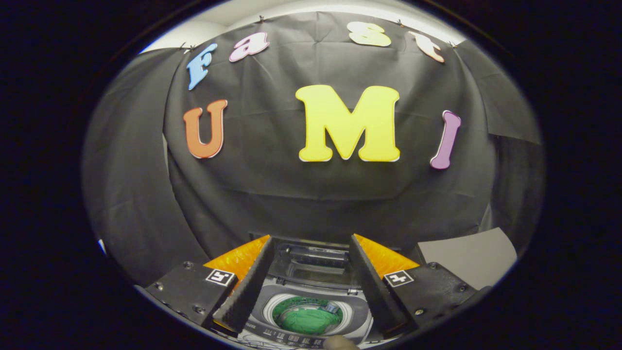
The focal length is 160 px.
**Question:** i need the depth for the spot at (x=294, y=207)
Measure in centimeters. Leave out the unit.
**Answer:** 62.7

**Question:** Is the spot at (x=375, y=66) further away from the camera than the spot at (x=216, y=209)?
**Answer:** nope

**Question:** Estimate depth: the spot at (x=369, y=188). Measure in centimeters. Leave out the unit.
**Answer:** 56.3

**Question:** How much distance separates the camera from the spot at (x=365, y=120)? Measure in centimeters. Leave out the unit.
**Answer:** 47.8

**Question:** Say which is more distant from the camera: the spot at (x=398, y=221) or the spot at (x=407, y=81).
**Answer:** spot at (x=398, y=221)

